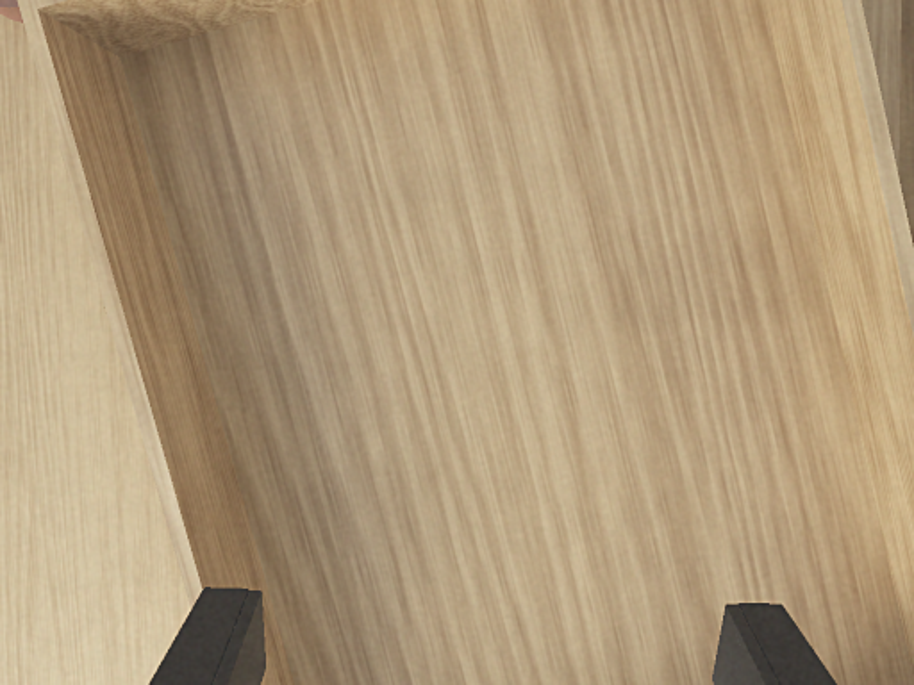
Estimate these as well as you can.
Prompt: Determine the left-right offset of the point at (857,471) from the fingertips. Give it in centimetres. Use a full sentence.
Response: The horizontal offset in the image from the tool tip to the point at (857,471) is 13.4 centimetres right.

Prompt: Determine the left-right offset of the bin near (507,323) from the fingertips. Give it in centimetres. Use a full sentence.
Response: The horizontal offset in the image from the tool tip to the bin near (507,323) is 1.2 centimetres right.

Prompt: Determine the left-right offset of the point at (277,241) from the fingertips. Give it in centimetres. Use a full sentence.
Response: The horizontal offset in the image from the tool tip to the point at (277,241) is 7.0 centimetres left.

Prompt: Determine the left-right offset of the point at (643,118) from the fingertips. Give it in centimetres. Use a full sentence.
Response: The horizontal offset in the image from the tool tip to the point at (643,118) is 5.8 centimetres right.

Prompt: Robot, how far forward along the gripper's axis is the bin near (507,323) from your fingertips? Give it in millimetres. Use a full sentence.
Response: Along the tool axis, the bin near (507,323) sits beyond the tool tip by 145 millimetres.

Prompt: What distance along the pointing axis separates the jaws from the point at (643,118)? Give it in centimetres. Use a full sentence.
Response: Moving straight along its axis, the tool tip reaches the level of the point at (643,118) after 16.1 centimetres.

